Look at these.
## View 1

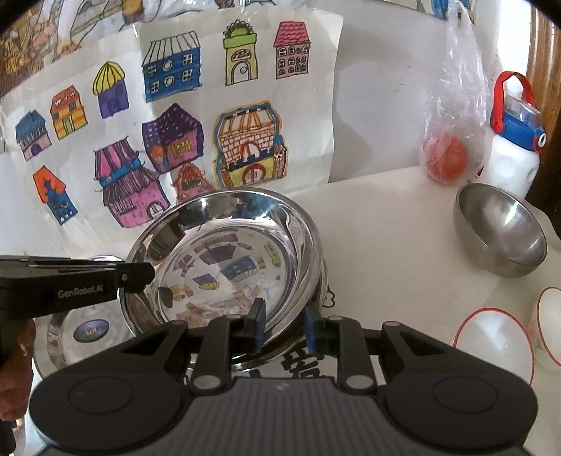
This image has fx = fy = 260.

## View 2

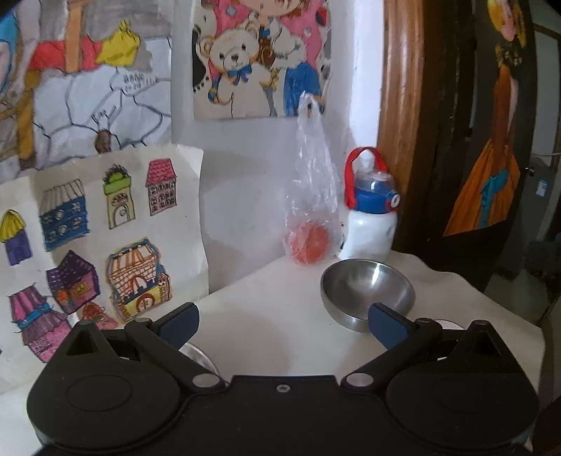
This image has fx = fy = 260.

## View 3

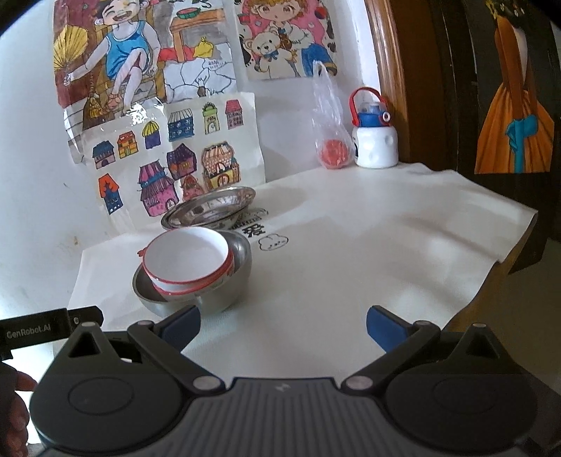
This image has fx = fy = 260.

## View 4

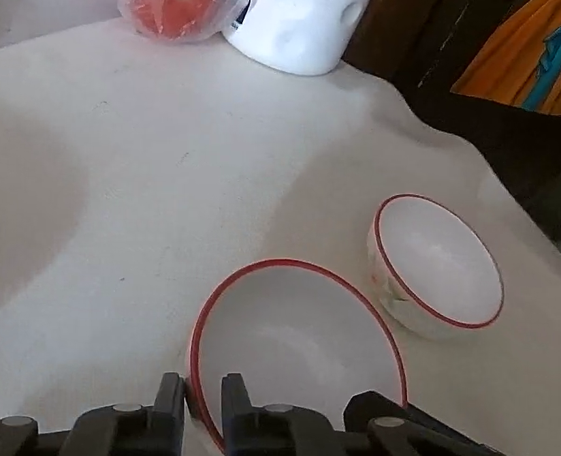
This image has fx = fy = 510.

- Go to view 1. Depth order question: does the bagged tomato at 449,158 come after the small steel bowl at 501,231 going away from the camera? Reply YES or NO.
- YES
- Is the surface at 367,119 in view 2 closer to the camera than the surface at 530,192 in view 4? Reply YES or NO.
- YES
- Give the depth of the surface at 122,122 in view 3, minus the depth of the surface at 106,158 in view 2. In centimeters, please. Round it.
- 19cm
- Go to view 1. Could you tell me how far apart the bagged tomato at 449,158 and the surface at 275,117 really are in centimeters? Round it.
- ~23cm
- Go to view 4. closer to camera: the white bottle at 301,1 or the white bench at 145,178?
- the white bench
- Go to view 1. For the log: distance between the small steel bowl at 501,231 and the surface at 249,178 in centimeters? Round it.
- ~30cm
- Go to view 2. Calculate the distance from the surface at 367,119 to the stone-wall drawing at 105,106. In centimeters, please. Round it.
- ~44cm
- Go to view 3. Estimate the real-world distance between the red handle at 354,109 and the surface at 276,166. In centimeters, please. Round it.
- ~23cm
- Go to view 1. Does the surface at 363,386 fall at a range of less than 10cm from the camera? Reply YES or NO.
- YES
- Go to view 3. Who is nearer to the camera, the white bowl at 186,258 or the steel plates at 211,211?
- the white bowl
